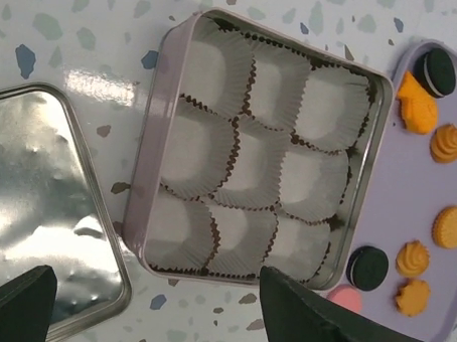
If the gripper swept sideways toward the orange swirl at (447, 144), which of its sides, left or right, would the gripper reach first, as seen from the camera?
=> left
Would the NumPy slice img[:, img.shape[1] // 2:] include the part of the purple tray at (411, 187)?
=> yes
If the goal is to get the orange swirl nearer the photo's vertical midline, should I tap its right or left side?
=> right
